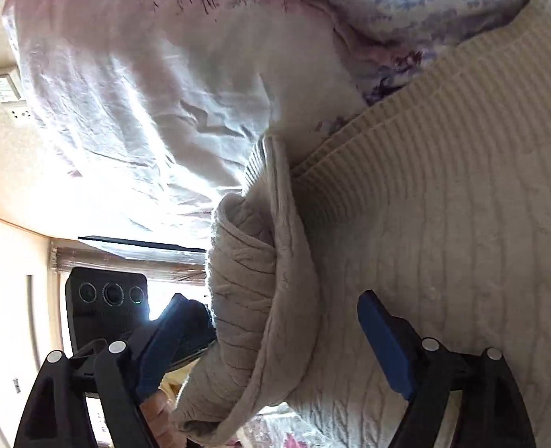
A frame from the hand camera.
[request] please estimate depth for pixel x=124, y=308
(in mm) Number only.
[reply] 136
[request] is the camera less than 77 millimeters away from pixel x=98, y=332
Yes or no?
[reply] no
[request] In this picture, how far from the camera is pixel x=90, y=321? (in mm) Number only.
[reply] 118
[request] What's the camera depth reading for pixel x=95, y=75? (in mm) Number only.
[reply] 103
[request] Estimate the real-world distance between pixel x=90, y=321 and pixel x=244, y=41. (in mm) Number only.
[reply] 189
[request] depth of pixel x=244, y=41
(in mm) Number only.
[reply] 105
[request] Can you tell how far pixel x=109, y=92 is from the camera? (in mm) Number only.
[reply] 118
